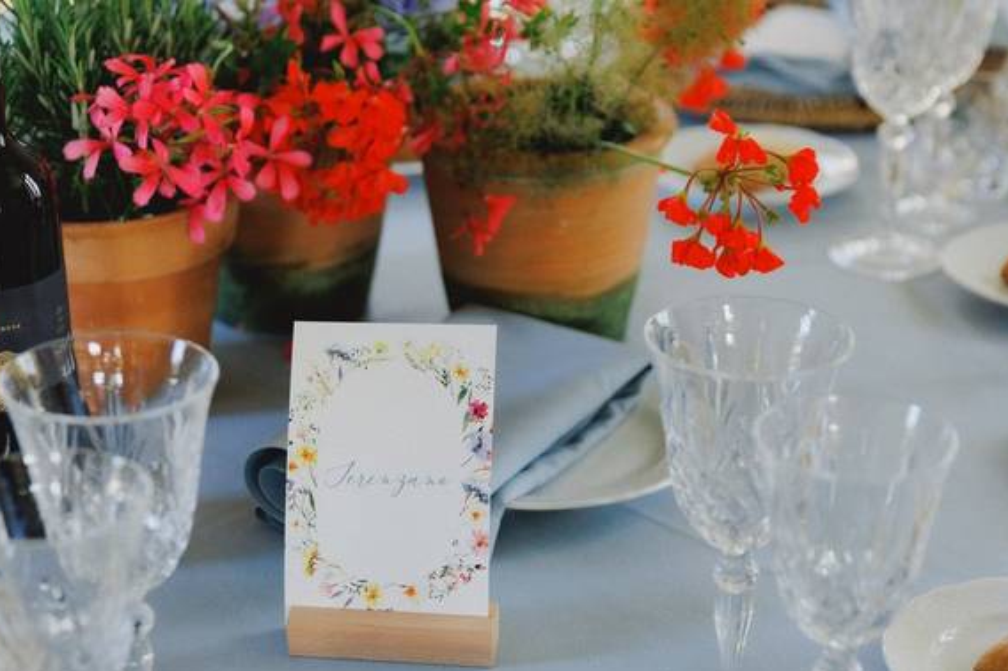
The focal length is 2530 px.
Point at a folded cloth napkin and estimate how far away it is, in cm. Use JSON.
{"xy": [527, 407], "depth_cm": 141.8}
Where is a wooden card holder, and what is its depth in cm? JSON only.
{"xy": [394, 636], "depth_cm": 126.4}
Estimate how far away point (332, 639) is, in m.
1.267
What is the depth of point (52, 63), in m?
1.391
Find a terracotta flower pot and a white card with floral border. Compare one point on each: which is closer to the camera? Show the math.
Terracotta flower pot: pixel (551, 233), depth ≈ 151.7 cm
White card with floral border: pixel (387, 481), depth ≈ 125.7 cm
Comparison: 125.7 < 151.7
Closer: white card with floral border
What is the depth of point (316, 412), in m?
1.262
